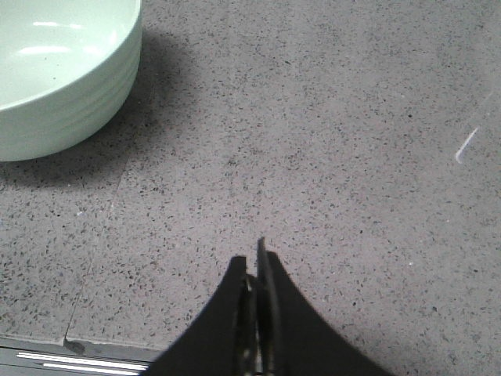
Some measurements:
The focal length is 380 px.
the bowl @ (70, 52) up/down from approach axis (gripper frame)	up 5 cm
fingers to the bowl forward along the tool axis	27 cm
the bowl left-right relation to gripper	left
